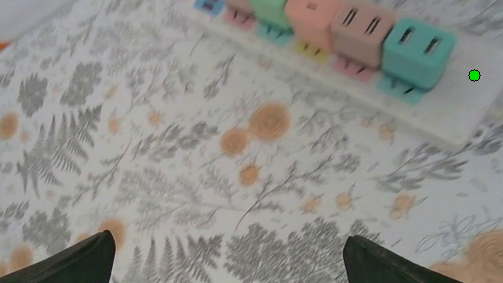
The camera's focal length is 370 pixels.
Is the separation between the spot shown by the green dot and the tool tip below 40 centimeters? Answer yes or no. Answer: Yes.
